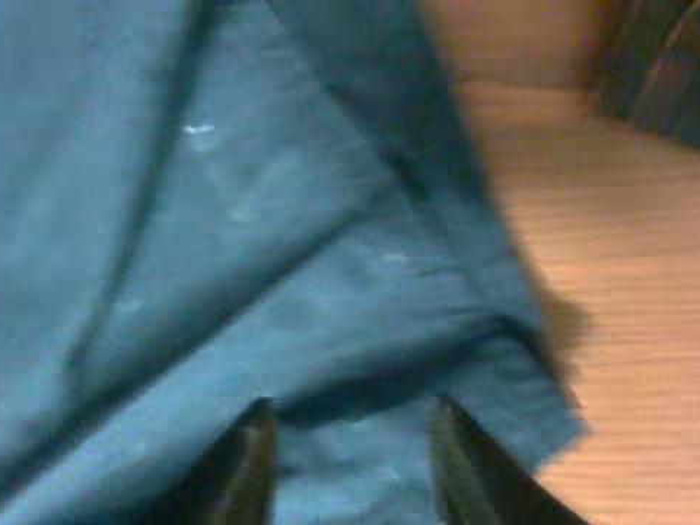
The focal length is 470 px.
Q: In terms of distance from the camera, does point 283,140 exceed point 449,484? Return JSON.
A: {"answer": true}
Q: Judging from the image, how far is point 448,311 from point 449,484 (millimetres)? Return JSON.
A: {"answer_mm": 86}
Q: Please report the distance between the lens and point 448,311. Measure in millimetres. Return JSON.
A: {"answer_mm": 160}
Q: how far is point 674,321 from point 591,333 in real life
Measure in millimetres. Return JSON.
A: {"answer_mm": 26}
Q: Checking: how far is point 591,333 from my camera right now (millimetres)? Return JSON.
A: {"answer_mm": 157}
